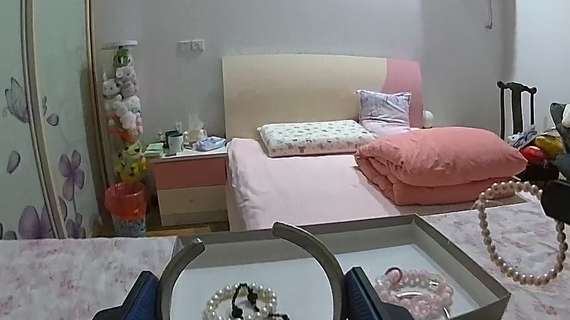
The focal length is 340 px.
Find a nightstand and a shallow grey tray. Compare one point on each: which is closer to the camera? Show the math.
Nightstand: at (189, 181), depth ≈ 206.8 cm
Shallow grey tray: at (406, 241), depth ≈ 43.4 cm
Comparison: 43.4 < 206.8
Answer: shallow grey tray
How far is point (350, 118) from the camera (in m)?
2.328
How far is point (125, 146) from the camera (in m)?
2.123
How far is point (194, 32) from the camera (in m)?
2.109
